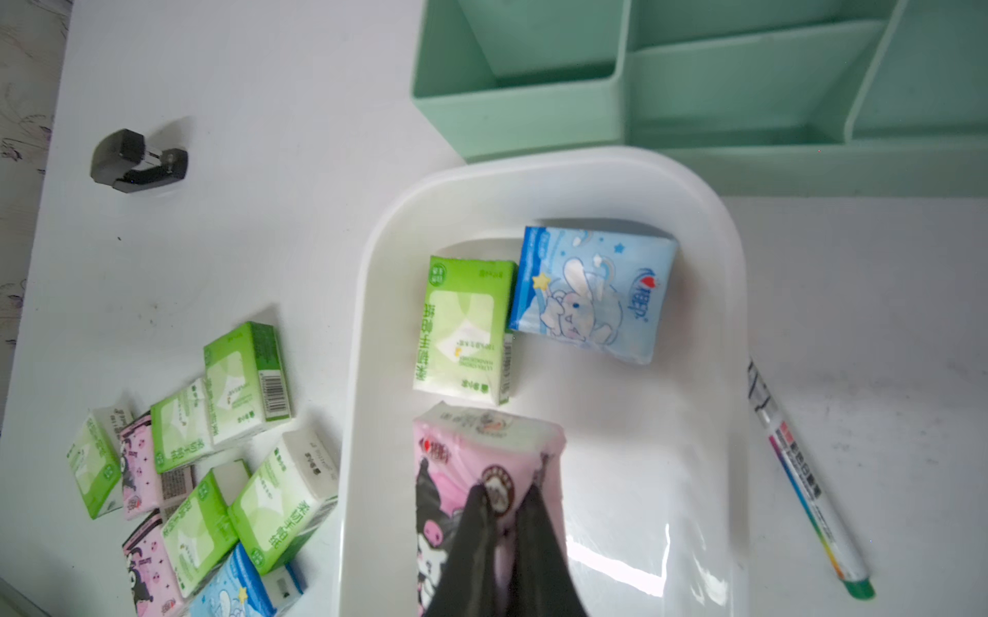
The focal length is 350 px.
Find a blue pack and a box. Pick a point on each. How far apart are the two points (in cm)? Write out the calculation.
Blue pack: at (592, 284), depth ≈ 16.4 cm
Box: at (289, 495), depth ≈ 21.9 cm
Offset across the image ≈ 21.4 cm
Depth offset = 21.9 − 16.4 = 5.5 cm
Total distance = √(offset across the image² + depth offset²) = √(21.4² + 5.5²) = 22.1 cm
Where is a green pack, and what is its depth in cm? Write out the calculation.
Pixel: (245, 376)
Edge pixels: (232, 331), (254, 434)
Size in the image = √((254 − 232)² + (434 − 331)²) = 105 px
True size ≈ 7.2 cm
Depth = focal length × true size / size in the image = 350 × 7.2 / 105 = 24.0 cm
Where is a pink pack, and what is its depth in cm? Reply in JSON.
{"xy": [495, 448], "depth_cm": 8.9}
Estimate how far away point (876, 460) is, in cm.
14.7
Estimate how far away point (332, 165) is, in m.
0.272
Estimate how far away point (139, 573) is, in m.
0.262
